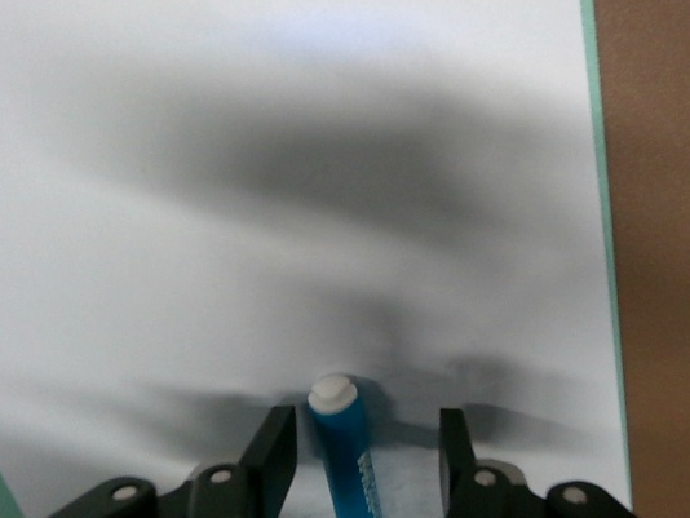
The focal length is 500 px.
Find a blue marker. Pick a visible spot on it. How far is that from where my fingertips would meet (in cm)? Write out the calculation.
Where the fingertips would meet: at (370, 437), depth ≈ 16.4 cm
Blue marker: at (350, 473), depth ≈ 15.6 cm
Forward = object depth - fingertip depth = 15.6 - 16.4 = -0.8 cm
Right of the fingertips ≈ -0.6 cm
Down from the fingertips ≈ 0.8 cm
Straight-line distance = √(forward² + right² + down²) = √((-0.8)² + (-0.6)² + 0.8²) = 1.3 cm
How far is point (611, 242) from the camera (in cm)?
15.0
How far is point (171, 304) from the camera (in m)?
0.152
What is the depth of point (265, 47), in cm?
13.1
